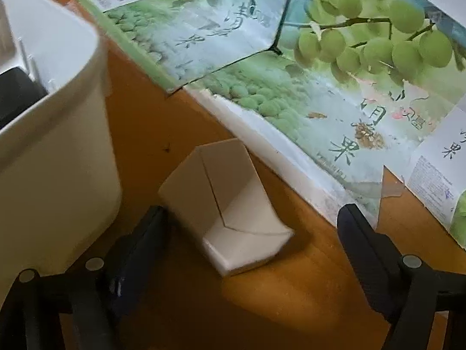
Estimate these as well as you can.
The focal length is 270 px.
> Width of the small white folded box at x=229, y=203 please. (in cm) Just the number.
3.7
